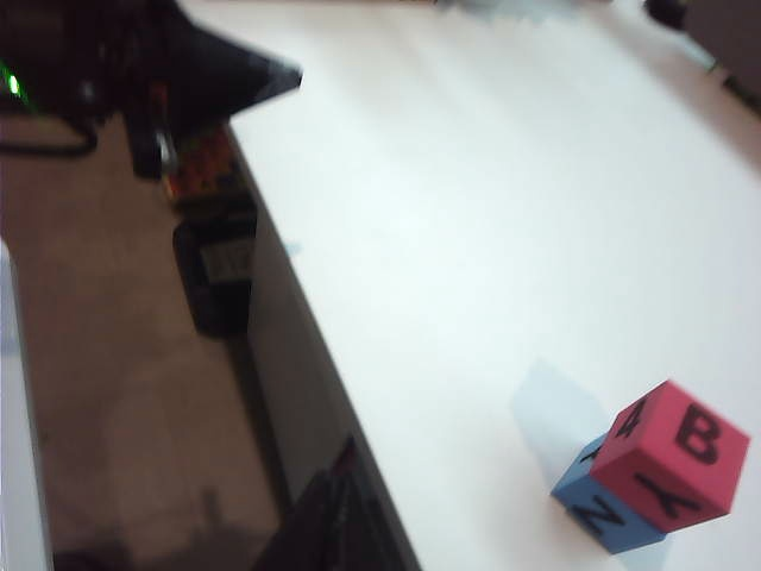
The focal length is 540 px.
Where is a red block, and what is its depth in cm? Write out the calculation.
Pixel: (670, 458)
Edges: (616, 419), (731, 502)
Apparent span = √((731 - 616)² + (502 - 419)²) = 142 px
Actual span ≈ 7.1 cm
Distance = focal length × actual span / apparent span = 540 × 7.1 / 142 = 27.0 cm
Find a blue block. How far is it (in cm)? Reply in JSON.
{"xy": [614, 524], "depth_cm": 31.1}
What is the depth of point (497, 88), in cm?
61.4
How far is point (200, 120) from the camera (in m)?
0.283
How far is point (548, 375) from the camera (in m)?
0.397
